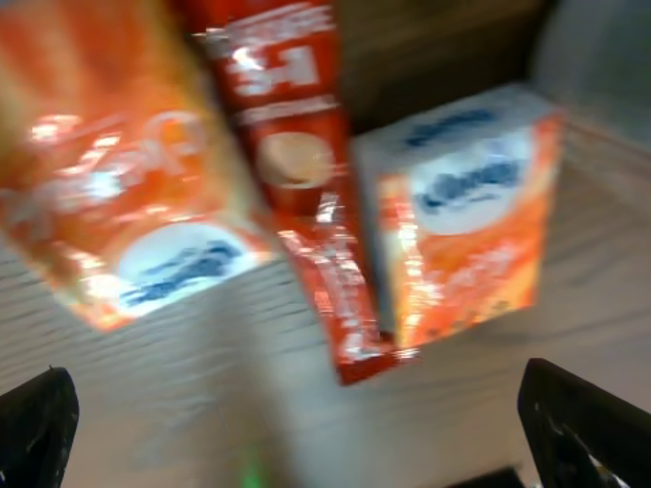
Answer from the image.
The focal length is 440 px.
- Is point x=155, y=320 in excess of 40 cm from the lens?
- no
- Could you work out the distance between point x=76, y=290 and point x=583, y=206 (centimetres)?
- approx. 17.9 cm
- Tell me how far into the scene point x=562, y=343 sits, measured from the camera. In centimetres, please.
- approx. 24.2 cm
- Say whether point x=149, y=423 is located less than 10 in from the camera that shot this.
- yes
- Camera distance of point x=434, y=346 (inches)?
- approx. 8.3 in
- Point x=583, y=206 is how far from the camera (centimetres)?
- approx. 17.8 cm
